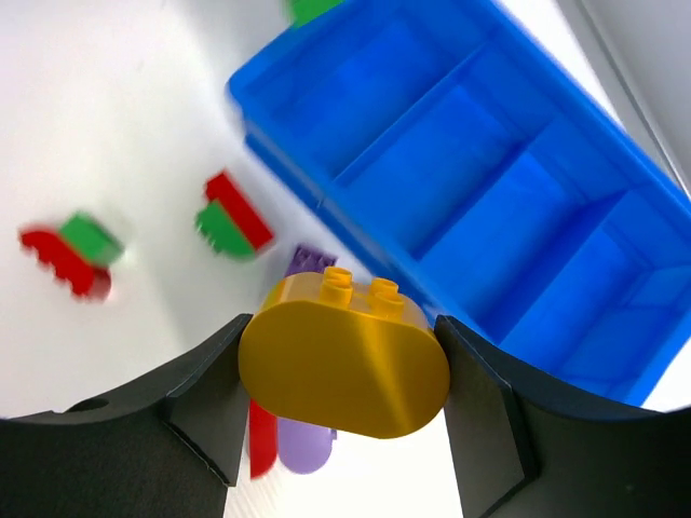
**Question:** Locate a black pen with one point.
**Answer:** There isn't a black pen in this view.

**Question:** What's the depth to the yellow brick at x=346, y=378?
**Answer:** roughly 12.1 cm

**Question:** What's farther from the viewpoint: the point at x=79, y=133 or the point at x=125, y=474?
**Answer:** the point at x=79, y=133

